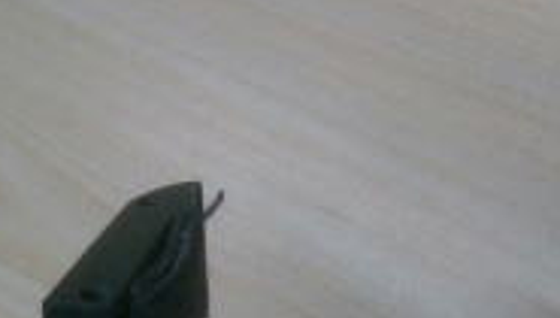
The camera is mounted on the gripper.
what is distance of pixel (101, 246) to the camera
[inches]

3.1 in

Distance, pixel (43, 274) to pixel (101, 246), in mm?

71 mm

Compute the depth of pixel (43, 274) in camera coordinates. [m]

0.143 m

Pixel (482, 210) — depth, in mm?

130 mm

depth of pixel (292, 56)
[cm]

15.8 cm

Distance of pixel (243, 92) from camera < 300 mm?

yes

